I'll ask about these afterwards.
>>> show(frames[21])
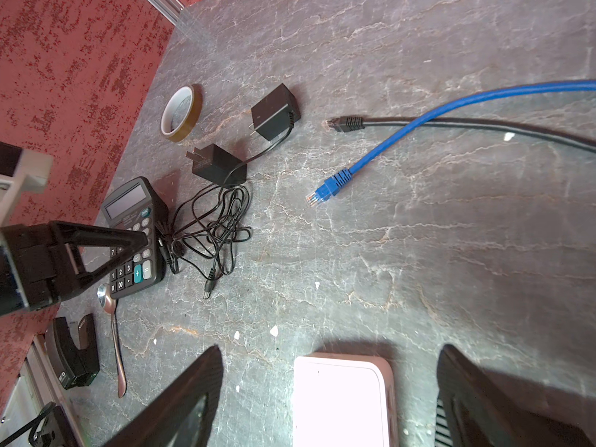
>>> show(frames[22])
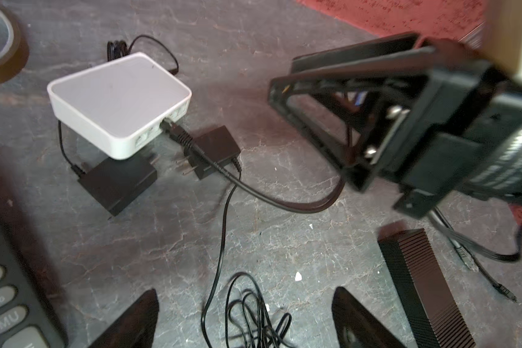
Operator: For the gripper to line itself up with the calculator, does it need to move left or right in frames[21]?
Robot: left
